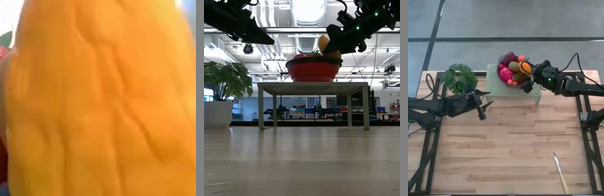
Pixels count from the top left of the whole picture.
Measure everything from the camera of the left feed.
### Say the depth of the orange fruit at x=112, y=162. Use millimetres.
Maybe 78 mm.

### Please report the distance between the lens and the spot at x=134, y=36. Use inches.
The spot at x=134, y=36 sits about 3.3 in away.

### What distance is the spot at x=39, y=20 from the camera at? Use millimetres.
Maybe 86 mm.

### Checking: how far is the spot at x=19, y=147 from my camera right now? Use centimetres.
It's about 8.4 cm away.

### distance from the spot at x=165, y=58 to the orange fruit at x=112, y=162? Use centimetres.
It's about 2.5 cm.

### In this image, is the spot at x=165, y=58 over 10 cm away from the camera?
No

